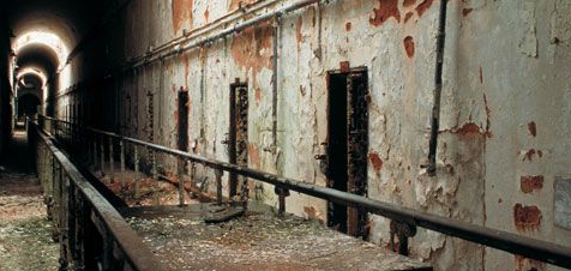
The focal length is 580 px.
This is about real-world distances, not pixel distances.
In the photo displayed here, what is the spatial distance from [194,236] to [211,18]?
7.36 m

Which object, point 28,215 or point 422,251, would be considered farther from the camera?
point 28,215

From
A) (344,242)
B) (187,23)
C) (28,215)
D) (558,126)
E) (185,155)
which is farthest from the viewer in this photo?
(187,23)

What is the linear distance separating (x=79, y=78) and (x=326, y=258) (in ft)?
83.7

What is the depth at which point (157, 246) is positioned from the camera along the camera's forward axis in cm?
302

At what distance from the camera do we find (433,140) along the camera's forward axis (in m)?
4.67

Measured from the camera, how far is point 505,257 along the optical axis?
13.6 ft

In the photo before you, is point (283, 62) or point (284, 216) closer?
point (284, 216)

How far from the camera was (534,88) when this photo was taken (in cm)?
390

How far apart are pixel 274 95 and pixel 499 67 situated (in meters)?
3.78

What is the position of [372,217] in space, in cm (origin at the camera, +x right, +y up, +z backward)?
(85, -81, -567)

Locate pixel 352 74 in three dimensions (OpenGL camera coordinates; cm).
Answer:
(70, 64, -610)

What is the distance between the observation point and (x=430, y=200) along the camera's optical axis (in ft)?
16.0

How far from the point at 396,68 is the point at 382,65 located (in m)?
0.23

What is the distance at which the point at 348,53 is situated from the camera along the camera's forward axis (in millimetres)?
6058

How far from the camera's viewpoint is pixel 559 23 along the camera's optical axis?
3.71 metres

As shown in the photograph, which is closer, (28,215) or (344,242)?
(344,242)

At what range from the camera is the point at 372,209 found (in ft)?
9.69

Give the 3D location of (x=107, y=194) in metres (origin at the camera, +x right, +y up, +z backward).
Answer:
(-2.98, -0.99, -9.65)

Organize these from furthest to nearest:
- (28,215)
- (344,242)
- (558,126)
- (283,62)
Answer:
(28,215) → (283,62) → (558,126) → (344,242)

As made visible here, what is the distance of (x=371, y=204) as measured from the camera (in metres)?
2.97

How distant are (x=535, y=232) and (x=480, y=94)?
1083mm

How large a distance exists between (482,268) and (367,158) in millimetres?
1713
